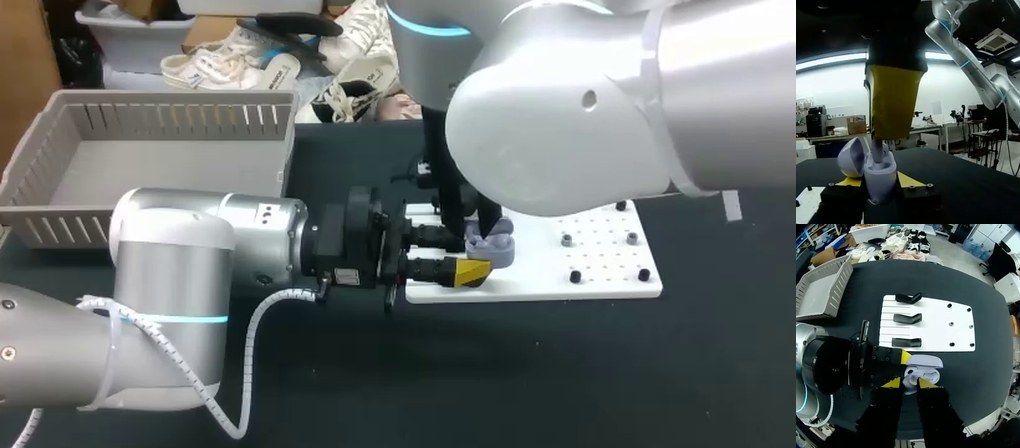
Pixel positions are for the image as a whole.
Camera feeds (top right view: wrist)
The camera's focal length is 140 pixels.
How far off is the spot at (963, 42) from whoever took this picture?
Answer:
133.8 inches.
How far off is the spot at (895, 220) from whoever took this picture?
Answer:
6.6 inches.
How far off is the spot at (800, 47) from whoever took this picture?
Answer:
93.8 inches.
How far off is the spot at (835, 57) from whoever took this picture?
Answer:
97.9 inches.
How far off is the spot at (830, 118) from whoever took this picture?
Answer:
106.1 inches.
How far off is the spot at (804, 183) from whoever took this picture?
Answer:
10.6 inches.
